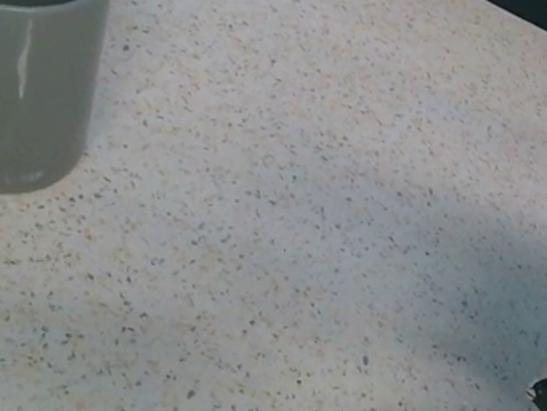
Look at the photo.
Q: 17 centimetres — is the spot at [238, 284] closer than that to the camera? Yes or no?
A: no
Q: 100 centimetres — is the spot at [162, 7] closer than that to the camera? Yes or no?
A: yes
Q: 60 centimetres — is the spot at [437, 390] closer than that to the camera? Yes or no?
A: yes
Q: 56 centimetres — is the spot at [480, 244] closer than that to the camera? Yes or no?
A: yes
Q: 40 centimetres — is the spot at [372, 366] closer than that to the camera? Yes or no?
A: yes
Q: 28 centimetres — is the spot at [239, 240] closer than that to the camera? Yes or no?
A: no
